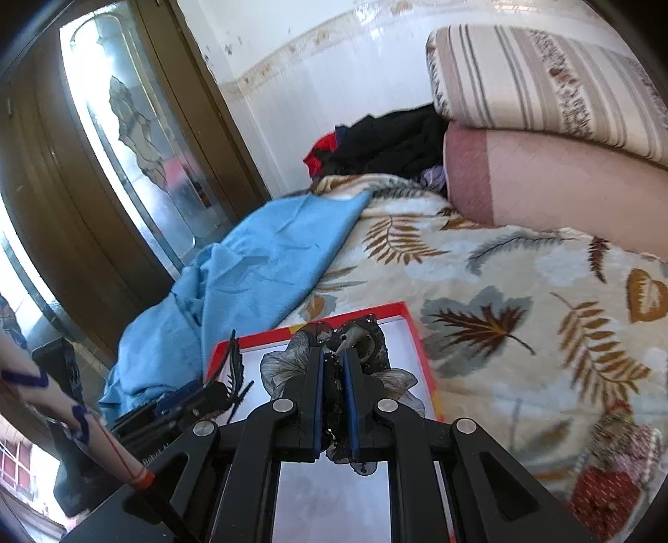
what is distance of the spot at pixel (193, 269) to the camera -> That's 586 mm.
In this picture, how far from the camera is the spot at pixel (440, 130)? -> 475 mm.
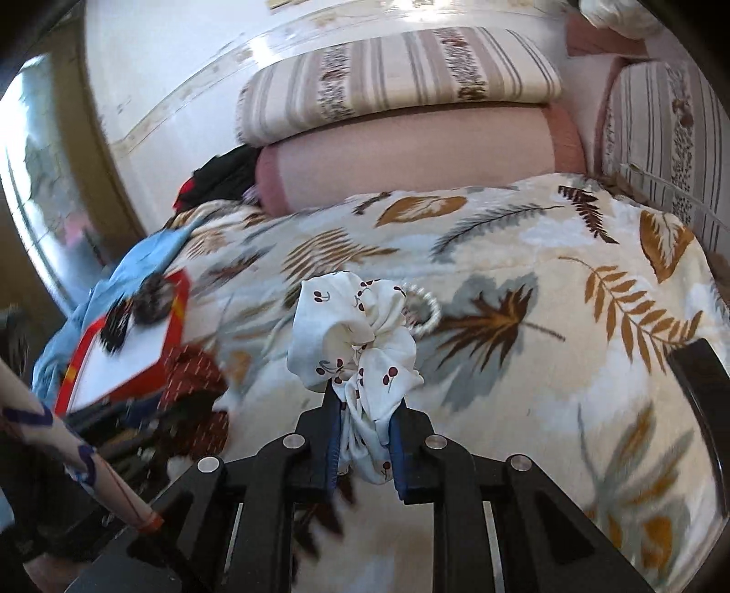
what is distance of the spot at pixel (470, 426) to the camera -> That's 153 mm.
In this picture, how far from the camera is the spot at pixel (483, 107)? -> 415 mm.
